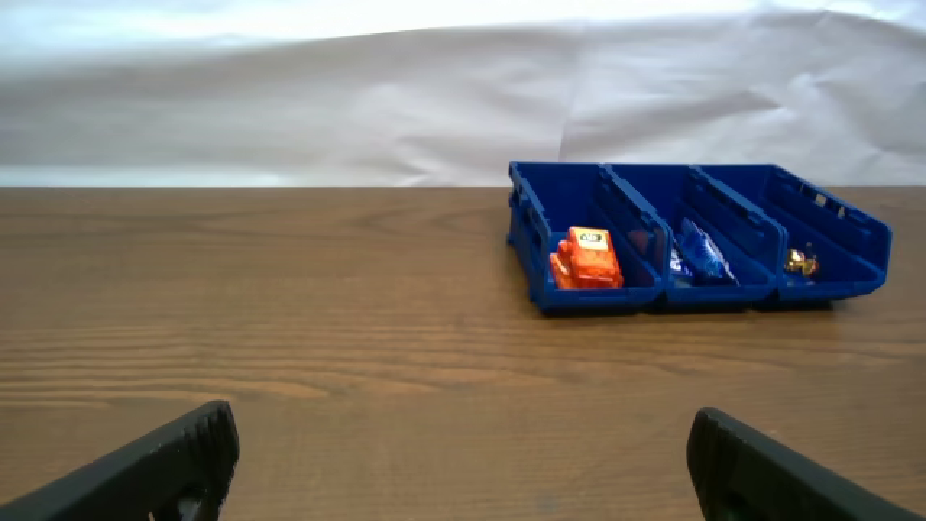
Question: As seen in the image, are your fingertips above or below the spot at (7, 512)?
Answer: The fingertips appear above the spot at (7, 512) in the image.

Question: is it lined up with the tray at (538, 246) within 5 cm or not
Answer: No

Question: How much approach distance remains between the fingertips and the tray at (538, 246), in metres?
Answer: Still 0.295 m.

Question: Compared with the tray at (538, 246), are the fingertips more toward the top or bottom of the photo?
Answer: The fingertips are nearer the bottom of the photo than the tray at (538, 246).

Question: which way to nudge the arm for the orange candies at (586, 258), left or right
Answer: Confirmed: right.

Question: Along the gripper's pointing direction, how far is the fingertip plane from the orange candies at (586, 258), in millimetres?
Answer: 292 mm along the approach axis.

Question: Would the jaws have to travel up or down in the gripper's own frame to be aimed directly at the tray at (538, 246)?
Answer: In the end effector's frame, the vertical direction toward the tray at (538, 246) is down.

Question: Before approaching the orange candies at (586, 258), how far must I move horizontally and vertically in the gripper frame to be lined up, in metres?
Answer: The gripper should go 0.094 m to the right and 0.100 m down.

